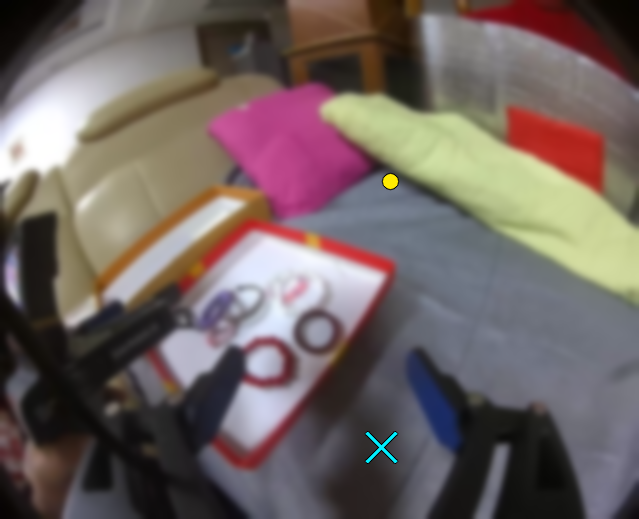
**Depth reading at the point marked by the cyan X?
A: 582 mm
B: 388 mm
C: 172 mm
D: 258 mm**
C

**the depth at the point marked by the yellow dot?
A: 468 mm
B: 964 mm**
A

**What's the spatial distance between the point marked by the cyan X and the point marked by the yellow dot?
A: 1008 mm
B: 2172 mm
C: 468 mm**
C

